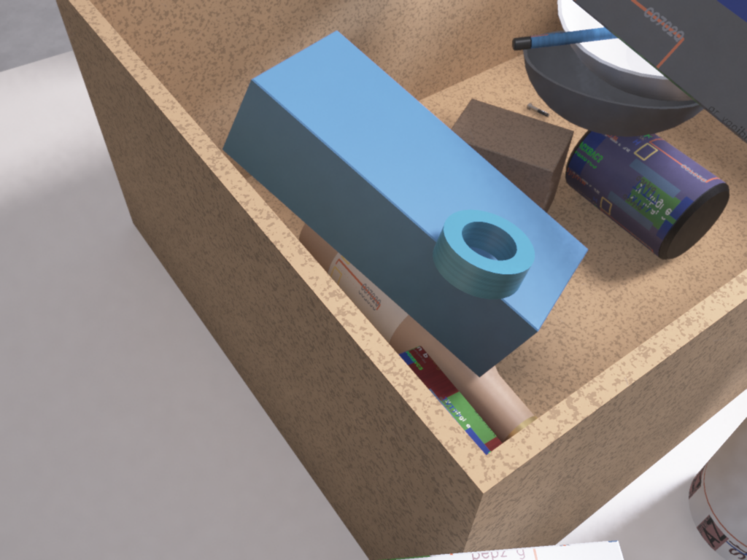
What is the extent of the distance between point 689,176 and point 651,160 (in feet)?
0.10

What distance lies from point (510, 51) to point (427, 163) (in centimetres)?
36.2

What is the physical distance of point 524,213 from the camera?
1.532 feet

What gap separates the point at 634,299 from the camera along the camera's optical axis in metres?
0.57

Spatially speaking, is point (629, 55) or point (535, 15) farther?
point (535, 15)

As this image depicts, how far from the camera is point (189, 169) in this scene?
37.2 centimetres

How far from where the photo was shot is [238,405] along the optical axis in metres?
0.51

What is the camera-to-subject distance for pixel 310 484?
474 millimetres

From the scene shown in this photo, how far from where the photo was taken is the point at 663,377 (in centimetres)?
30.0

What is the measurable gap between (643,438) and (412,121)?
0.768 feet

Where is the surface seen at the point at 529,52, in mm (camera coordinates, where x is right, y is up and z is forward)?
(125, 182, 584)

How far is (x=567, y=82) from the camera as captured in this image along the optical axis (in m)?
0.61

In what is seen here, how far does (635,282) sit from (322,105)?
0.30 m

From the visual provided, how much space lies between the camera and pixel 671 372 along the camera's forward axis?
11.99 inches

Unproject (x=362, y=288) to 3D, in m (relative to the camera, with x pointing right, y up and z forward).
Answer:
(-0.008, -0.006, 0.509)

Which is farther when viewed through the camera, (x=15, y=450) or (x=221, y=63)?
(x=221, y=63)

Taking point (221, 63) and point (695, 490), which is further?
point (221, 63)
